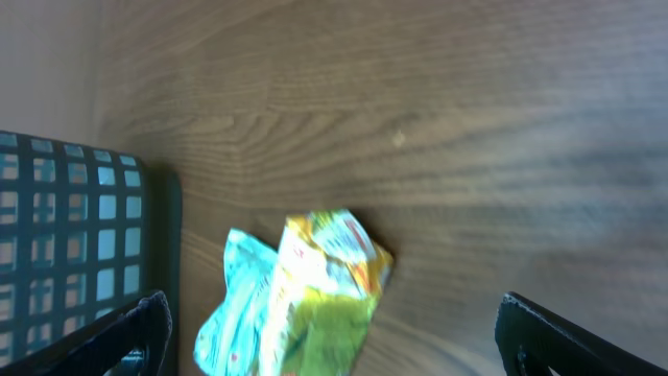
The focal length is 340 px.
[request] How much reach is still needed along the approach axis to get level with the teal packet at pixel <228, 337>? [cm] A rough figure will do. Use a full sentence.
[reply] In the pointing direction, the distance still to close between the jaws and the teal packet at pixel <228, 337> is 11 centimeters.
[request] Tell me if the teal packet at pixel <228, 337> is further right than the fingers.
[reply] no
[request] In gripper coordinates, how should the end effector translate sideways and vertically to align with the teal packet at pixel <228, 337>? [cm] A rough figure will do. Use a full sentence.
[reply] The in-plane displacement from the gripper axis to the teal packet at pixel <228, 337> amounts to 8 centimeters left and 14 centimeters down.
